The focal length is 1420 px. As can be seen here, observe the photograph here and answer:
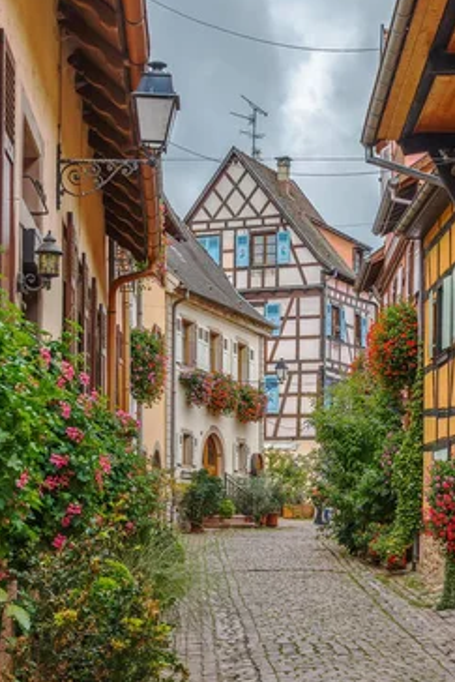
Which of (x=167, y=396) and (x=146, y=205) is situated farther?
(x=167, y=396)

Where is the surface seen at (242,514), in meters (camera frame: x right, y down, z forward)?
(0.38, 4.36, 36.01)

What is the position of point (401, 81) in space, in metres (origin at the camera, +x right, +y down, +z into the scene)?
(1.51, -2.25, 12.19)

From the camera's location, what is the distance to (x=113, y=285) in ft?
58.0

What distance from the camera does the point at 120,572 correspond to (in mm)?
6128

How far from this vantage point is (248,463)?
1605 inches

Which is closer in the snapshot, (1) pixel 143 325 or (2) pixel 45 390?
(2) pixel 45 390

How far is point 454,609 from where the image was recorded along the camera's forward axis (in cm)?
1453

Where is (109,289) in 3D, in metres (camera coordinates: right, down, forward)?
(-1.47, -0.64, 17.76)

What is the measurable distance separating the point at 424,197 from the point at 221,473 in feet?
71.4

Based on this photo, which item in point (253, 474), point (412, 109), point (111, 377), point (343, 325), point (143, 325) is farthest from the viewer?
point (343, 325)

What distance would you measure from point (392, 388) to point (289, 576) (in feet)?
13.7

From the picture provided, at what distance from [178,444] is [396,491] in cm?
1382

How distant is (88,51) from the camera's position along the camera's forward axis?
397 inches

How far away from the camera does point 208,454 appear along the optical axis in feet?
125

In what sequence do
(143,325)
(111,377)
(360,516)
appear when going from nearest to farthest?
(111,377) → (360,516) → (143,325)

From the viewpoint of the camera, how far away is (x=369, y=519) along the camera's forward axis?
22.0m

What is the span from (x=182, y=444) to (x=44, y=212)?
26.5 meters

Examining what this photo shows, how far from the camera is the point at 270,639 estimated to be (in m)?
11.9

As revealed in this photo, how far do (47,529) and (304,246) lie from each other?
131 ft

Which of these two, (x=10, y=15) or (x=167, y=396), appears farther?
(x=167, y=396)

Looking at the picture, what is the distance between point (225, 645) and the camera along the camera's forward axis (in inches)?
457

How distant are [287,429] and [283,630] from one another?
32.3 meters
